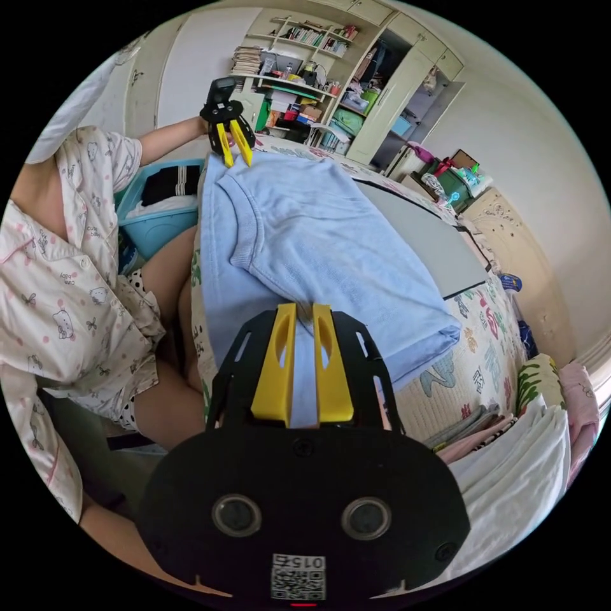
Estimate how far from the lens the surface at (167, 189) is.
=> 69.9 centimetres.
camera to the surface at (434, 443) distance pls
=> 21.7 centimetres.
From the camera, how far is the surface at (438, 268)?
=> 47.9 centimetres.
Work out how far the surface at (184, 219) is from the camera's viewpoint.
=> 64.1 centimetres.
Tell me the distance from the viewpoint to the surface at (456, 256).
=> 69.3 centimetres.
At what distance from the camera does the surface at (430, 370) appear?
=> 30.5 centimetres.
